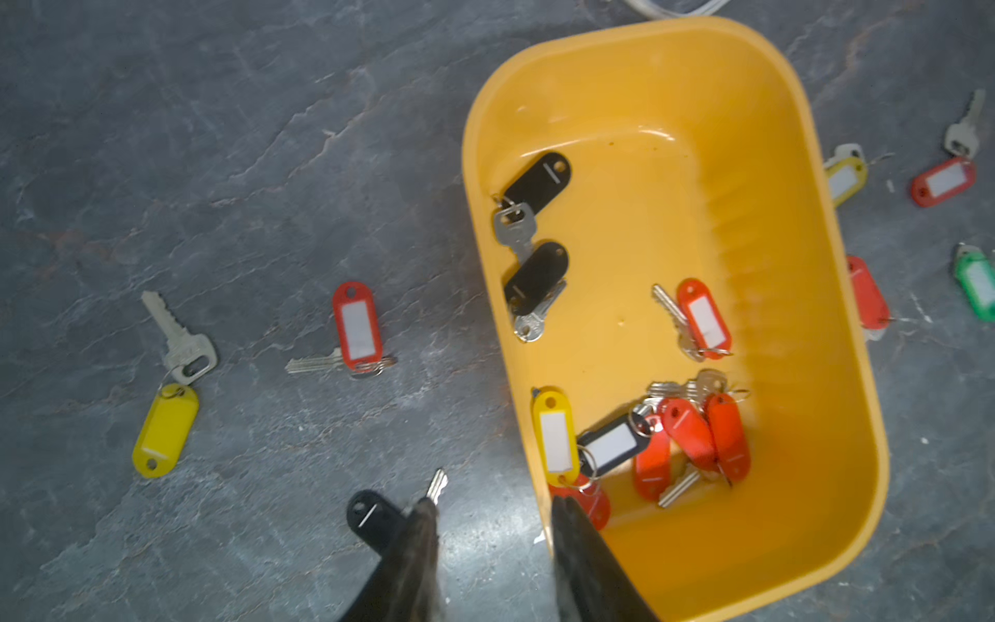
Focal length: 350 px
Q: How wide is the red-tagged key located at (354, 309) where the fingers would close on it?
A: 22 millimetres
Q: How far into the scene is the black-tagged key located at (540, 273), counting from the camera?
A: 206 millimetres
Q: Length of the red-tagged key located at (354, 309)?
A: 47 millimetres
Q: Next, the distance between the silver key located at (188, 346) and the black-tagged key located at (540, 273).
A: 201 millimetres
